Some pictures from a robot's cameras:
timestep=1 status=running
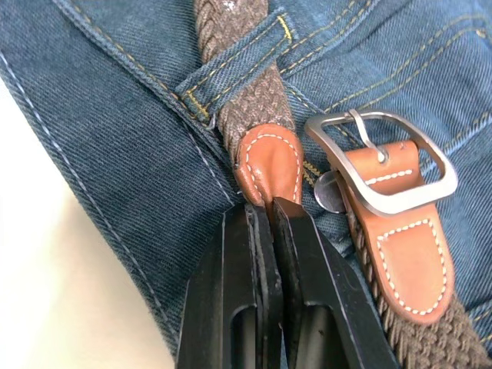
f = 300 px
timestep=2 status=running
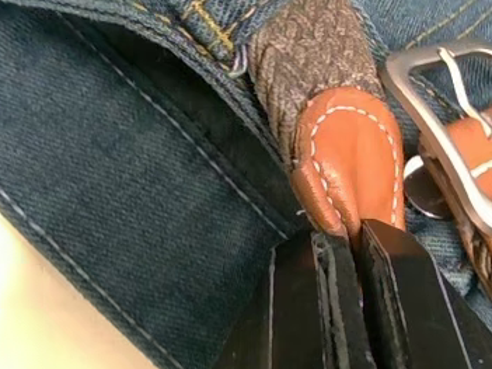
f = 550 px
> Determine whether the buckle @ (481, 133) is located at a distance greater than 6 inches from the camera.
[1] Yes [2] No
2
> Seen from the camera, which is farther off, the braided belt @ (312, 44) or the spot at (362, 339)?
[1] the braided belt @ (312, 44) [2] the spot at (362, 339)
1
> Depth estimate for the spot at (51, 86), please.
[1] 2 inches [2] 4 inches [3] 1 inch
2
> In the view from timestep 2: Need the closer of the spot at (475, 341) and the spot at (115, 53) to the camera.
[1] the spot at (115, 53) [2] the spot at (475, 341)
2
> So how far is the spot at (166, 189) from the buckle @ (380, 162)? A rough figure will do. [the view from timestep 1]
3 inches
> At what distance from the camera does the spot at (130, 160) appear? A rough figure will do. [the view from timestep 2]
4 inches
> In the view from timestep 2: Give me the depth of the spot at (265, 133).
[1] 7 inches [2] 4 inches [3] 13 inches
2
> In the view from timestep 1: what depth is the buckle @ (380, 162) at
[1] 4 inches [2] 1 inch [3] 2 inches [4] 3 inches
1
